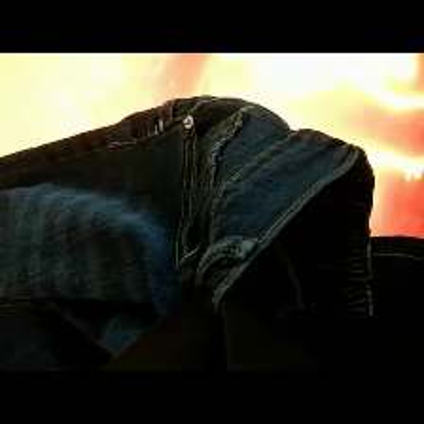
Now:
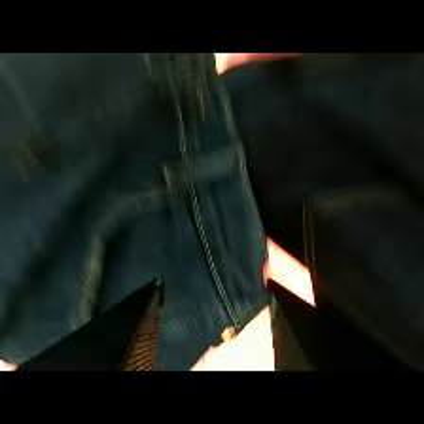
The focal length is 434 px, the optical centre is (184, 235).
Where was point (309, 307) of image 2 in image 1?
on the gripper
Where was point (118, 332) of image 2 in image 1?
on the gripper
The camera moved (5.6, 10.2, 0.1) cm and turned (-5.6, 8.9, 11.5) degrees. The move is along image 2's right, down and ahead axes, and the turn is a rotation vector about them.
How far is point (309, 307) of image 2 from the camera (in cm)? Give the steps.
In image 1: it moves with the camera, so can't triangulate
Depth by eye ~ 14.4 cm
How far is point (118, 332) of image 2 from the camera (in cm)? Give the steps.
In image 1: it moves with the camera, so can't triangulate
Depth by eye ~ 12.4 cm
